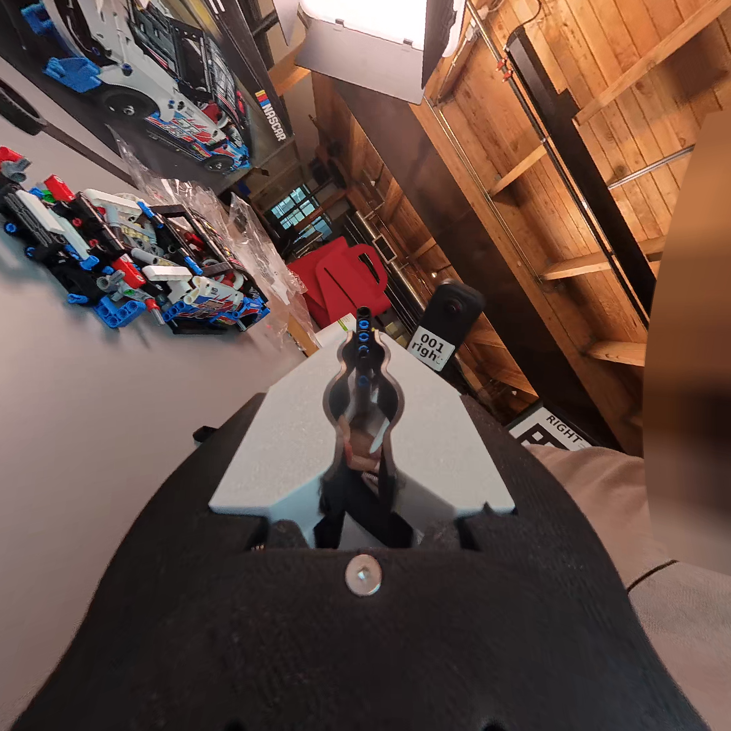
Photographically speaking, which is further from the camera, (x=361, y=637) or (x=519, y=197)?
(x=519, y=197)

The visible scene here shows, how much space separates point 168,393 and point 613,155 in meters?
3.721

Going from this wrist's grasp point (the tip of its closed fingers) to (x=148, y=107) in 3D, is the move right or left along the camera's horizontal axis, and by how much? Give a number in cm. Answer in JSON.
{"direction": "left", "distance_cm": 30.4}

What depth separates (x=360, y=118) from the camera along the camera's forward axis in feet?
13.043

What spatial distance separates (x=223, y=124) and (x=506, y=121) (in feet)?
12.722

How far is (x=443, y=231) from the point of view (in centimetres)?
426.0

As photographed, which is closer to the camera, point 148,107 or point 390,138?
point 148,107

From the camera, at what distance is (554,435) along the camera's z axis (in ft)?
2.617

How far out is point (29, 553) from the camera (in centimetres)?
9.6

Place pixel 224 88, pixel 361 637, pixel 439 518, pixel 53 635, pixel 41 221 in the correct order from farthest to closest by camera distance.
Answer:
1. pixel 224 88
2. pixel 41 221
3. pixel 53 635
4. pixel 439 518
5. pixel 361 637

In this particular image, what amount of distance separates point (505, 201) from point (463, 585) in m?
4.753

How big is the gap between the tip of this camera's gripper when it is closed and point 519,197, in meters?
4.622

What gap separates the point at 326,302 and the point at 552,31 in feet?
10.319

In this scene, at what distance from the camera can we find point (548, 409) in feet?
2.769

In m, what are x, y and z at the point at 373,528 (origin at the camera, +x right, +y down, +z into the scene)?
(0.009, 0.186, 0.350)

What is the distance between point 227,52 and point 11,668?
0.640 meters

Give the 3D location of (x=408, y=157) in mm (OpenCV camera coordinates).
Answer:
(562, -2711, 3989)

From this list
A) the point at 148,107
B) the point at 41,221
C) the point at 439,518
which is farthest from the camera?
the point at 148,107

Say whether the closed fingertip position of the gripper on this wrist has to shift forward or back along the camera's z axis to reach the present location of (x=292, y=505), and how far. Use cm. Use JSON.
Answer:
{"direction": "back", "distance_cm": 8.7}

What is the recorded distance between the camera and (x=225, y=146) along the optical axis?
21.06 inches

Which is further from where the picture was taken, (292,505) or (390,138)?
(390,138)

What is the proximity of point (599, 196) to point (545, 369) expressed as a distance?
2.590 m

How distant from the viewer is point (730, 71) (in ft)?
5.785

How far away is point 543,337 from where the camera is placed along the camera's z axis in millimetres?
4272

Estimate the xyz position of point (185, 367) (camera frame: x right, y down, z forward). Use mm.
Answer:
(-142, 2, 243)

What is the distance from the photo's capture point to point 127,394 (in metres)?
0.173

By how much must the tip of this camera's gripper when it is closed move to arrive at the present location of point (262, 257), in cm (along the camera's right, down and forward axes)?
(-18.7, -18.1, 40.3)
